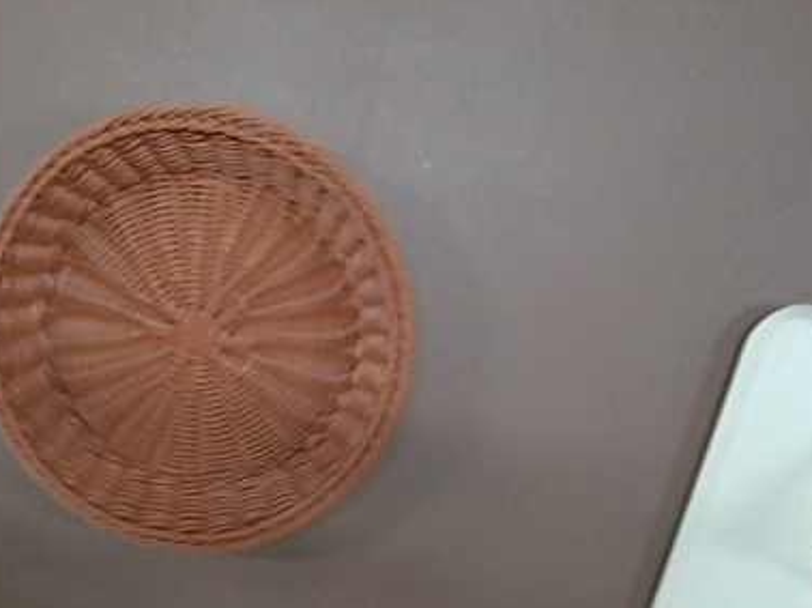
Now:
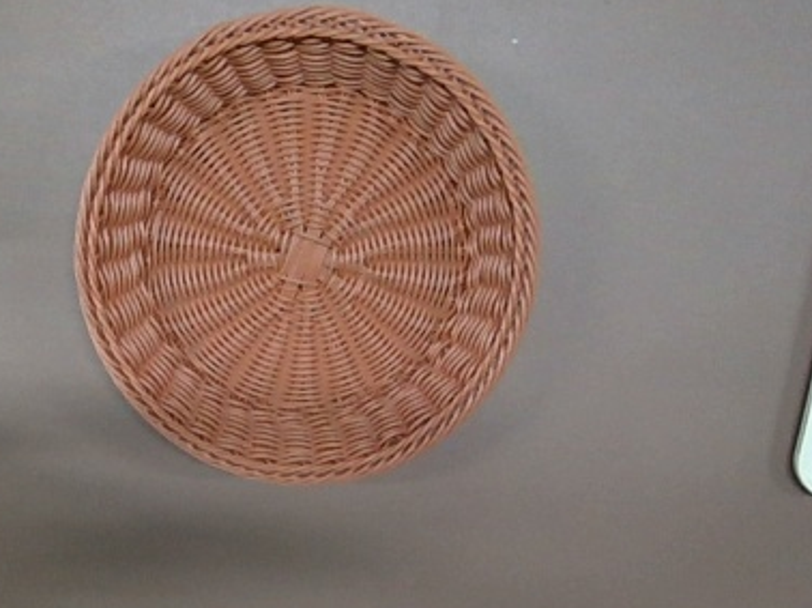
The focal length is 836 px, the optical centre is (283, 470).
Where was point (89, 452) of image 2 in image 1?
out of view
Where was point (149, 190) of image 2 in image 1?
[59, 245]
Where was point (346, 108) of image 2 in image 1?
[256, 201]
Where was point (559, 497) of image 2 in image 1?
[419, 601]
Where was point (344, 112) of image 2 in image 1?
[253, 205]
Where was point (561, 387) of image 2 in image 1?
[434, 497]
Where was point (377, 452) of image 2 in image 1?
[235, 529]
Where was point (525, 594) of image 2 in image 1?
out of view
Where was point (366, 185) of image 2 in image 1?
[265, 275]
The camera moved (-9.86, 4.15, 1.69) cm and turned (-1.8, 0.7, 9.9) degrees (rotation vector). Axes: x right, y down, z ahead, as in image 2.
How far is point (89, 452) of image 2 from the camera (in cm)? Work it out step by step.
Same point in image 1: out of view, so can't triangulate
Estimated depth ≈ 62.4 cm
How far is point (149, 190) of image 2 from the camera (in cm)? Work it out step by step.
Same point in image 1: (59, 245)
Lens distortion: small
Corrected for the turn = (59, 245) rotated by (1.8, -0.7, -9.9) degrees = (8, 259)
Disparity in x = 8 - 149 = -141 px
Pixels from centre = 8 - 283 = -275 px
Depth = (focal length × move right - pixels from centre × move ahead) / disparity = (836 × (-9.86) - (-275) × 1.69) / (-141) = (-8242.96 - (-464.75)) / (-141) = -7778.21 / (-141) = 55.2 cm
